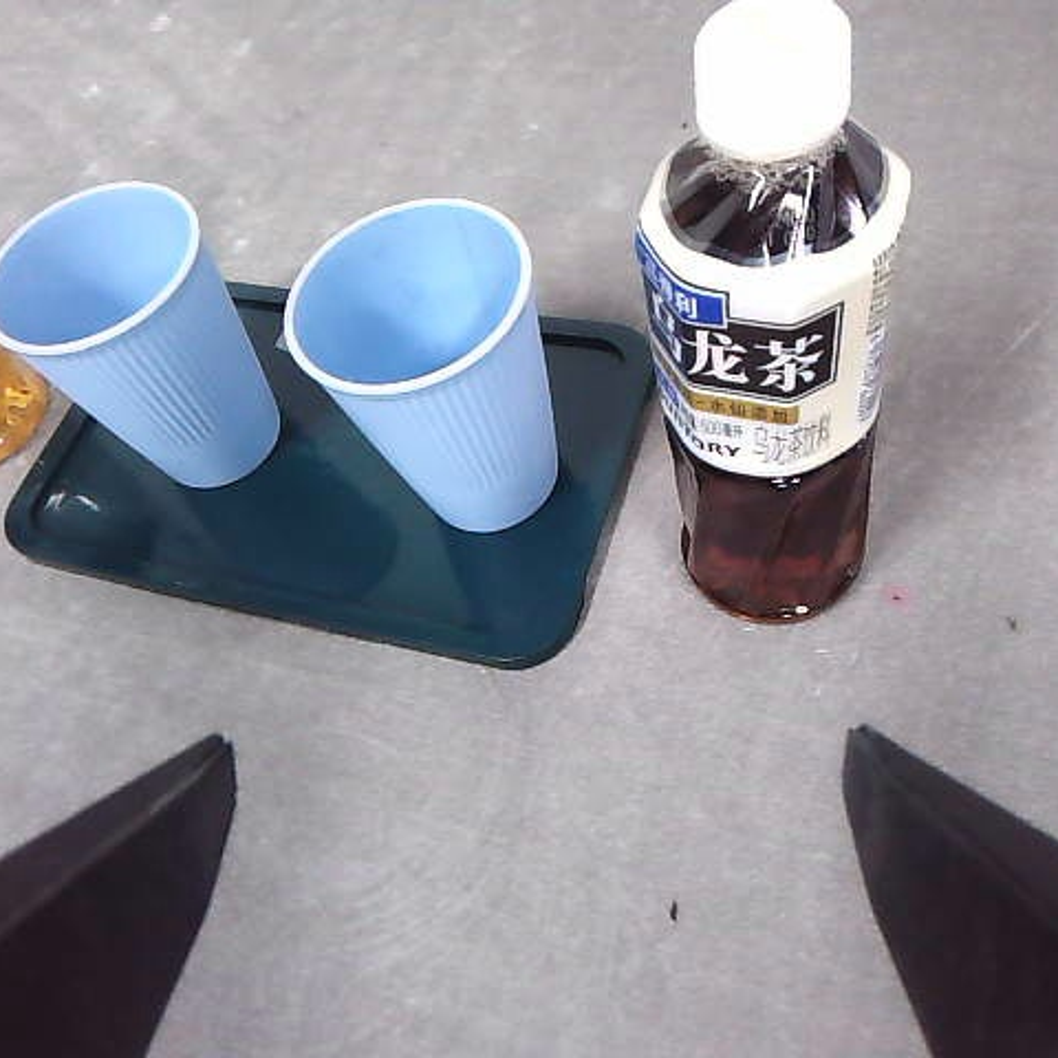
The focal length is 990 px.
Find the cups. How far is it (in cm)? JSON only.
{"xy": [135, 331], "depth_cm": 34.3}
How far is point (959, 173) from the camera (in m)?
0.441
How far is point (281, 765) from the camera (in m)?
0.365
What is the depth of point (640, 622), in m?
0.366
